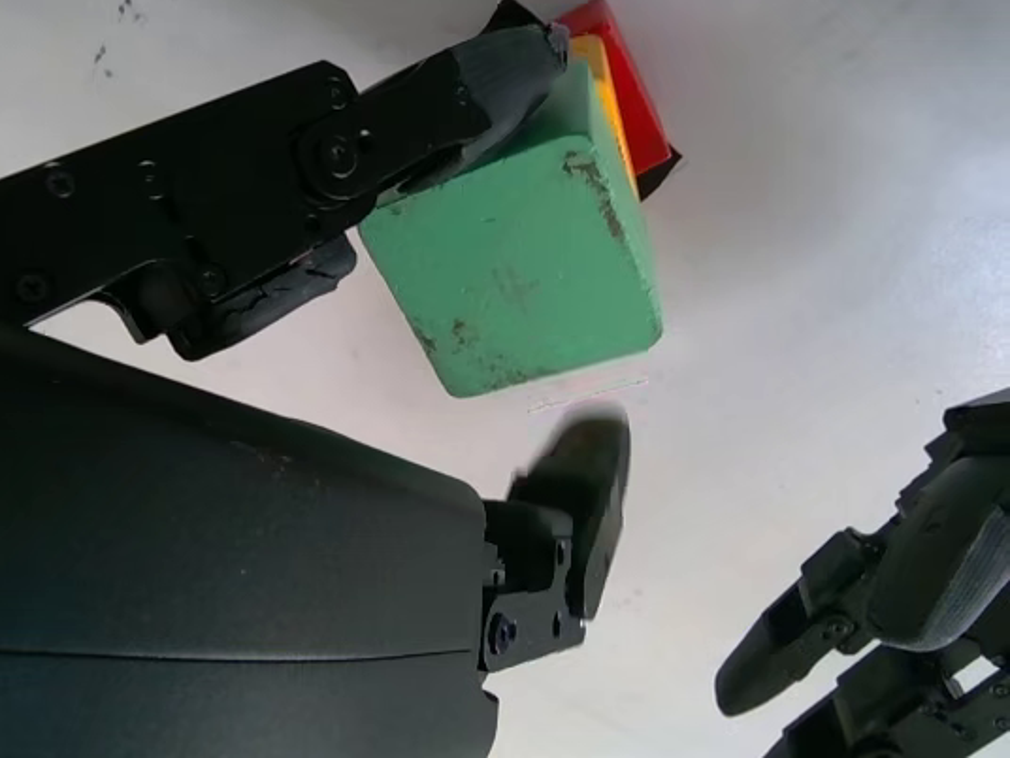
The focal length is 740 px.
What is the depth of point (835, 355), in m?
0.307
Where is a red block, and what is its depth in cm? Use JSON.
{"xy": [592, 17], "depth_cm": 23.3}
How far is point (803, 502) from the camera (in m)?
0.351
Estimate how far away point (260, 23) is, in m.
0.279
